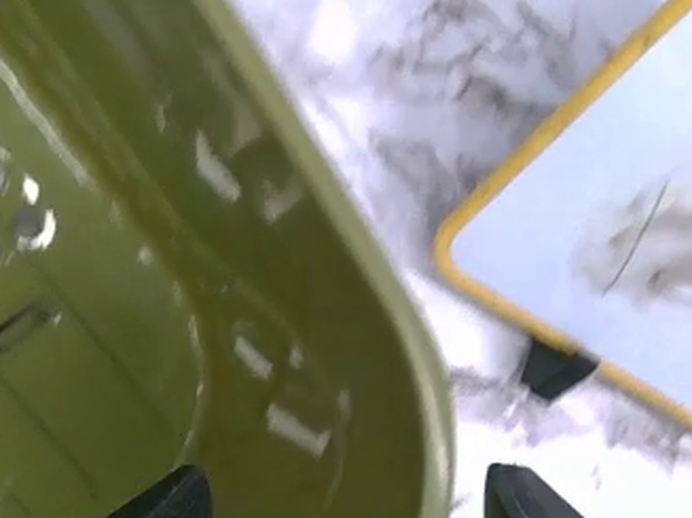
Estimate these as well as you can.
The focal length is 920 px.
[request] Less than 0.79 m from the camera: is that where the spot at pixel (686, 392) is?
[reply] Yes
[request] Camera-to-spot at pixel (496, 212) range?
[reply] 0.342 m
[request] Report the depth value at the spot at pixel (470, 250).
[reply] 0.353 m
